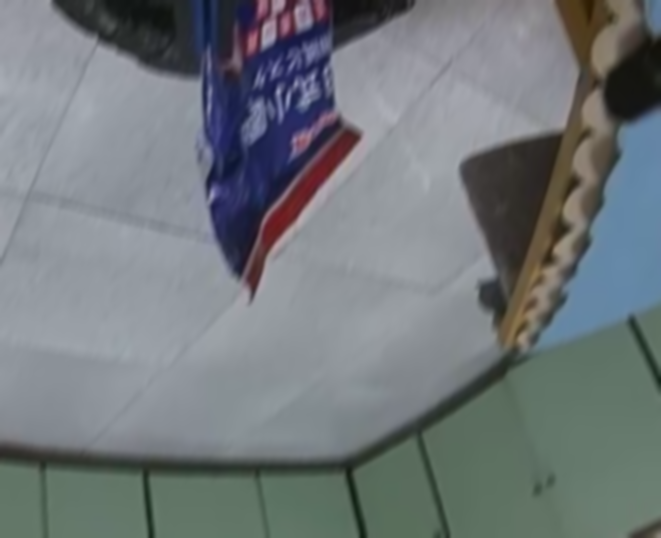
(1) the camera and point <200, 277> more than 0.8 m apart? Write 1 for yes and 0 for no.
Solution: 1
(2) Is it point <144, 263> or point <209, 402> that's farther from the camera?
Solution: Out of point <144, 263> and point <209, 402>, the one further from the camera is point <209, 402>.
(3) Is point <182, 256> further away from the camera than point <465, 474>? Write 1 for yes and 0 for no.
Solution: 0
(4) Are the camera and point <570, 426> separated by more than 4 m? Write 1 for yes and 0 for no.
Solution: 0
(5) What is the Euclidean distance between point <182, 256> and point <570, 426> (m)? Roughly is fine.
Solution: The real-world distance between point <182, 256> and point <570, 426> is approximately 1.4 m.
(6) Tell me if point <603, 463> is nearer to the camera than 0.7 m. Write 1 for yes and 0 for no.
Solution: 0
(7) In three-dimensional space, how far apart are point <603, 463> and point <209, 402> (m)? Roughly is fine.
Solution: Between point <603, 463> and point <209, 402>, the distance is 1.2 m.
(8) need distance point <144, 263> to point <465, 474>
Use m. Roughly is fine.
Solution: A string stretched from point <144, 263> to point <465, 474> would measure 1.5 m.
